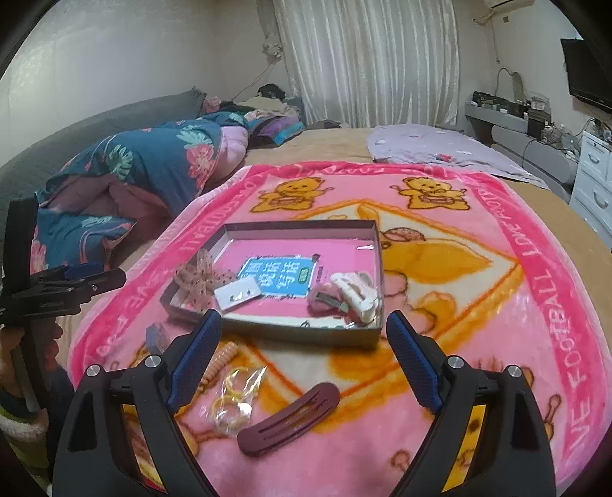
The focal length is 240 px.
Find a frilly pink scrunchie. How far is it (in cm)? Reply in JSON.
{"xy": [199, 275], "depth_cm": 35.2}
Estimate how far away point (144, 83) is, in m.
1.229
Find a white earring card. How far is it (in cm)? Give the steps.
Position in the image: (238, 293)
Endpoints: (216, 302), (257, 284)
Span in the image = sqrt((257 - 216)^2 + (302 - 284)^2) = 45 px
Actual span ≈ 6.6 cm
Distance = focal length * actual span / span in the image = 240 * 6.6 / 45 = 35.2 cm
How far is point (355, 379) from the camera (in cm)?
21.2
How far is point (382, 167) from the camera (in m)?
0.682
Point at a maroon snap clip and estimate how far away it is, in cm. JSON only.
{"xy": [289, 419], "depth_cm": 17.7}
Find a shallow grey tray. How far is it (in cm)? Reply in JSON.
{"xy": [268, 332], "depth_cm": 25.4}
